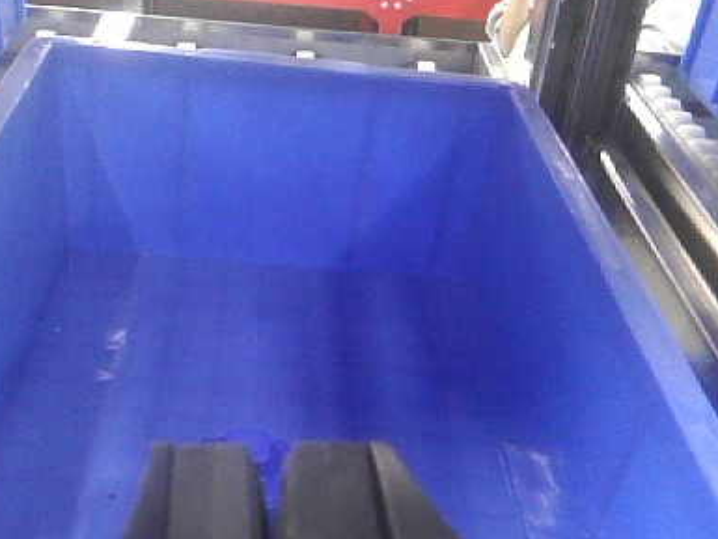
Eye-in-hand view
Q: What's the difference between how far the spot at [433, 297] is and how far the spot at [159, 411] is from the camera? Answer in a sentence.
A: The depth offset of the spot at [433, 297] relative to the spot at [159, 411] is 0.141 m.
Q: Which one is more in the foreground, the spot at [0, 86] or the spot at [614, 422]? Answer in a sentence.
A: For the spot at [0, 86] versus the spot at [614, 422], closer to the camera is the spot at [614, 422].
Q: How far is the spot at [580, 400] from where the picture was taken? Answer in a sentence.
A: The spot at [580, 400] has a depth from the camera of 0.478 m.
Q: What's the camera depth reading for the spot at [135, 200]? Answer in a sentence.
A: By my estimate, the spot at [135, 200] is 0.685 m from the camera.
Q: the depth at the spot at [566, 513]? Answer in a sentence.
A: The z-distance from the camera to the spot at [566, 513] is 0.481 m.
Q: Any idea how far the spot at [614, 422] is from the spot at [566, 513]? Answer in a sentence.
A: Going straight from the spot at [614, 422] to the spot at [566, 513] covers 0.068 m.
